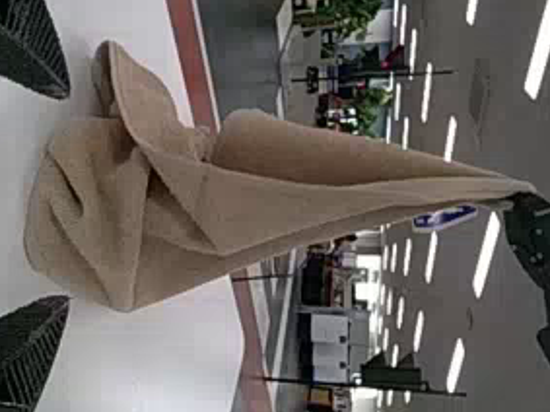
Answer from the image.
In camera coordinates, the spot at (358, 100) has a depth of 10.90 meters.
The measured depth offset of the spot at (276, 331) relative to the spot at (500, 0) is 1.81 meters.
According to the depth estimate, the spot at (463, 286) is 6.08 meters from the camera.
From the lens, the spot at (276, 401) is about 6.67 meters away.
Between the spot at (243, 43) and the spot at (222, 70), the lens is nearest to the spot at (222, 70).
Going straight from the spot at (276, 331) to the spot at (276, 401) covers 1.12 meters.
